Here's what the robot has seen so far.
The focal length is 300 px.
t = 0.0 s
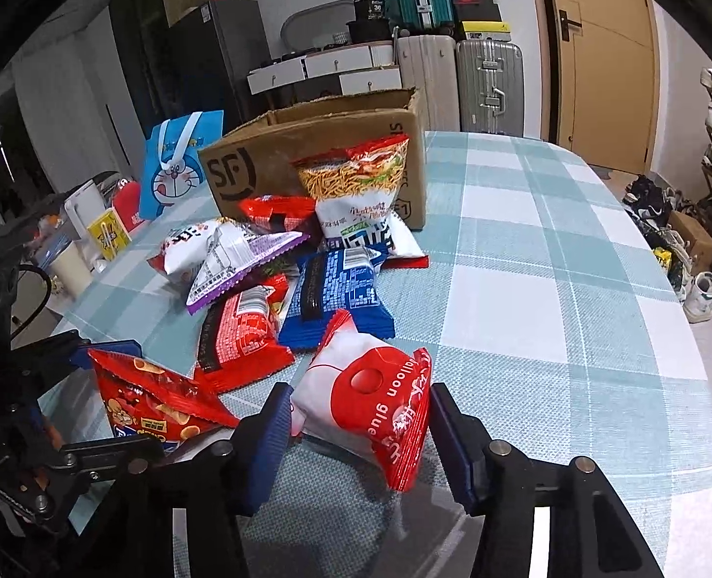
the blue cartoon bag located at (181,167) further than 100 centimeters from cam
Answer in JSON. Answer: {"result": false}
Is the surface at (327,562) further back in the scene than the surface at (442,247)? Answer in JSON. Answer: {"result": false}
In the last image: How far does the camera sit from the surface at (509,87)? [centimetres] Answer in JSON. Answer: {"result_cm": 132.9}
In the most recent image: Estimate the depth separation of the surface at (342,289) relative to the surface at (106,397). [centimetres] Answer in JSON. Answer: {"result_cm": 8.3}
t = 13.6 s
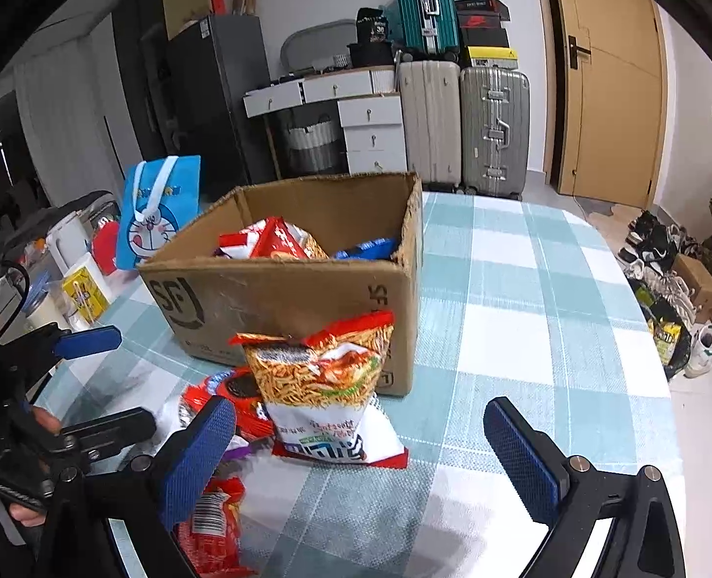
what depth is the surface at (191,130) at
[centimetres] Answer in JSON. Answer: {"result_cm": 205.1}
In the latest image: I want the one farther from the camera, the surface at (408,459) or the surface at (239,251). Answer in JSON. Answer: {"result": "surface at (239,251)"}
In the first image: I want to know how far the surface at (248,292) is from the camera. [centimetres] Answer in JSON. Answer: {"result_cm": 21.1}
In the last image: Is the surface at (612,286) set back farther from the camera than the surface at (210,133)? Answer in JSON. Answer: {"result": false}
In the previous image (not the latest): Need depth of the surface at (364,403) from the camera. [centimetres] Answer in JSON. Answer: {"result_cm": 10.7}
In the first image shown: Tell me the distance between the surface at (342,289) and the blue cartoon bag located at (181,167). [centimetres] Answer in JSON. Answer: {"result_cm": 71.2}
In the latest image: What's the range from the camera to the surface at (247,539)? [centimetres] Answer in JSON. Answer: {"result_cm": 14.3}
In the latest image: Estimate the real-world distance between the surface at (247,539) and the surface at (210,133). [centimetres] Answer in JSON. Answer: {"result_cm": 259.7}
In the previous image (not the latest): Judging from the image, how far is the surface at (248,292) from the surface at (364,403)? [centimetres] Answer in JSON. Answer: {"result_cm": 13.8}
